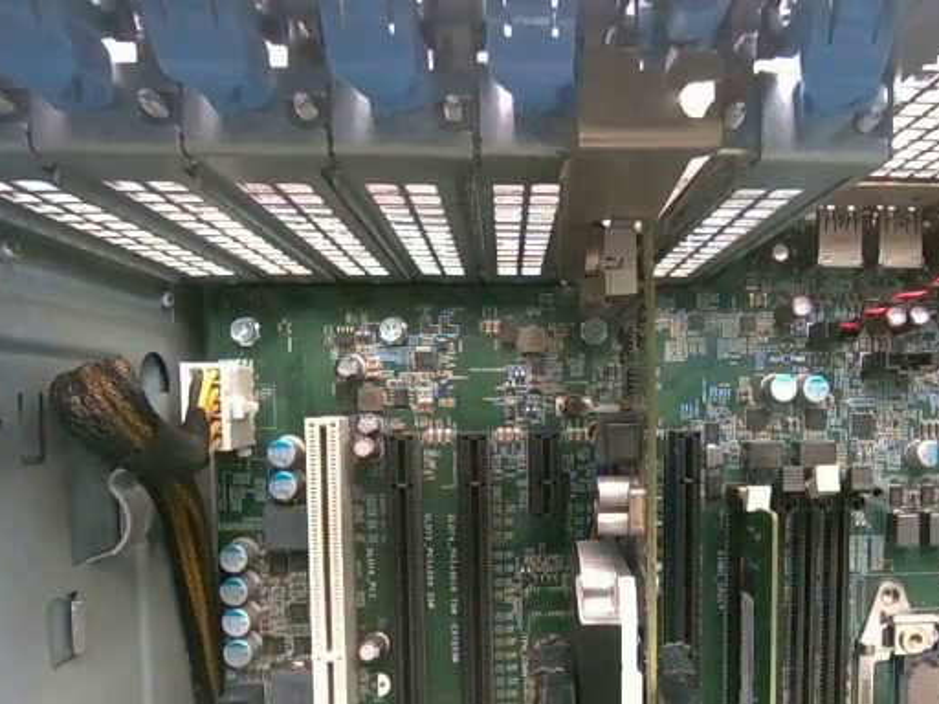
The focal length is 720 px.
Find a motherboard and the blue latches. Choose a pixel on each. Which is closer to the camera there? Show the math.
Motherboard: pixel (442, 367), depth ≈ 21.0 cm
Blue latches: pixel (378, 55), depth ≈ 8.9 cm
Comparison: 8.9 < 21.0
Closer to the camera: blue latches
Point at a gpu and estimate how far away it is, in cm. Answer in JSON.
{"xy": [606, 615], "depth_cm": 14.0}
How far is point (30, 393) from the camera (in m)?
0.139
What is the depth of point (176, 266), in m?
0.177
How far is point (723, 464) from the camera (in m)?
0.218
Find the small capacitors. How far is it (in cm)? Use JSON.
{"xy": [285, 488], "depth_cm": 20.1}
